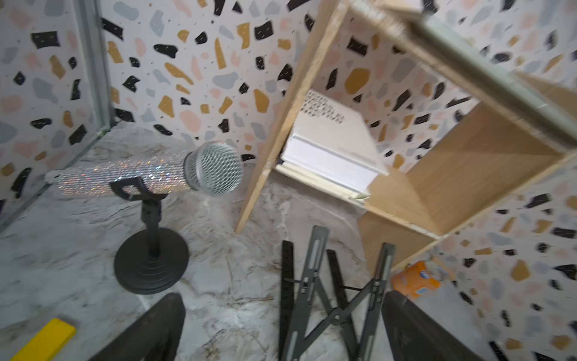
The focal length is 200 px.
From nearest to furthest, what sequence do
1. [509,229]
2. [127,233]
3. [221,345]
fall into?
[221,345] → [127,233] → [509,229]

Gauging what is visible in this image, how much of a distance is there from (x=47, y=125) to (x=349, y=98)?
0.67 m

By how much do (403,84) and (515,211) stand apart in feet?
1.75

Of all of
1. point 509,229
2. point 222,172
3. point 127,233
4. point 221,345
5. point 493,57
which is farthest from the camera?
point 509,229

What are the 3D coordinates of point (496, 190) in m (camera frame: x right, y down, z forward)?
(0.362, 0.004, 0.346)

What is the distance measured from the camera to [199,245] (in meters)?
0.41

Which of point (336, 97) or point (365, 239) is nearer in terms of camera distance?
point (336, 97)

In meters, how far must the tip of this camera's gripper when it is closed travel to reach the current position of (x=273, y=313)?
0.34

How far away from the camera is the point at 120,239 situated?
360 mm

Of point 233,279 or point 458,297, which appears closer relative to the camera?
point 233,279

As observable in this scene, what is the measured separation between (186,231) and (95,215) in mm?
154

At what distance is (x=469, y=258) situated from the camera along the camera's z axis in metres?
0.72

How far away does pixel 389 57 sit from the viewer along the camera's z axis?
0.50 m

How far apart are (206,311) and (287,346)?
145 mm

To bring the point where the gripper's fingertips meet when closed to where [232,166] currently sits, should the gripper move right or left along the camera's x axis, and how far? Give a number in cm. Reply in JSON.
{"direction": "left", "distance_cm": 5.1}

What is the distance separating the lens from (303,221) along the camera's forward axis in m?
0.57

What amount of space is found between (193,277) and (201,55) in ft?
1.50

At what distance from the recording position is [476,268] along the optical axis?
692 mm

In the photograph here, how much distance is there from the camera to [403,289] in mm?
521

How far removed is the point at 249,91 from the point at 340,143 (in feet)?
1.12

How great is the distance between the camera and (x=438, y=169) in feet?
1.51

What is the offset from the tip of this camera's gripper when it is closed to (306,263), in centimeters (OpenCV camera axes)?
(3.5, 6.2, 23.0)

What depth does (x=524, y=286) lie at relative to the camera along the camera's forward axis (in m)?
0.58

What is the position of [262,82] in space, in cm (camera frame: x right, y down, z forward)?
(-5.7, -25.3, 51.7)

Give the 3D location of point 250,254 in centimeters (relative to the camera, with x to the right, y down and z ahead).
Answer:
(-7.5, 13.6, 44.3)

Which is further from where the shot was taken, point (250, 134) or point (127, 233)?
point (250, 134)

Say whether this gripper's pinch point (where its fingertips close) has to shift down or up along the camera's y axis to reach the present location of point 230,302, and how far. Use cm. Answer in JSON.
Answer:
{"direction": "down", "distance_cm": 14.4}
